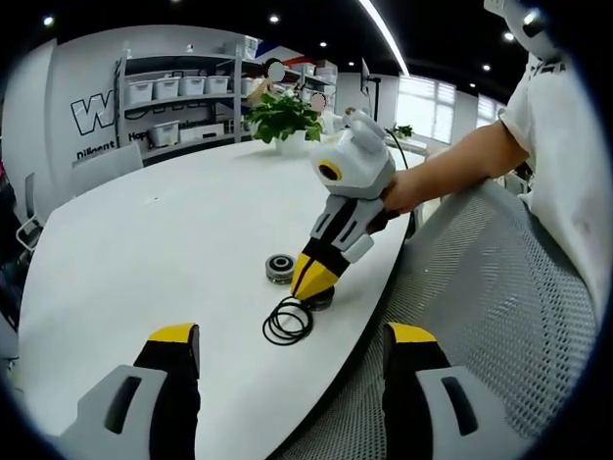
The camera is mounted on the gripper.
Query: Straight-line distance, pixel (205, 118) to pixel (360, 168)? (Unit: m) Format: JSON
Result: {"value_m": 3.15}
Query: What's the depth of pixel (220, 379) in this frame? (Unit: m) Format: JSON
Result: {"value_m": 0.15}
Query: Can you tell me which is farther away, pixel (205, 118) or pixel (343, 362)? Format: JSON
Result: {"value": "pixel (205, 118)"}
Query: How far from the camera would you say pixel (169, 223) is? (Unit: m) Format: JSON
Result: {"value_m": 0.38}
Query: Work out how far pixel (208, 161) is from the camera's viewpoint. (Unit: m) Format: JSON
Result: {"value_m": 0.87}
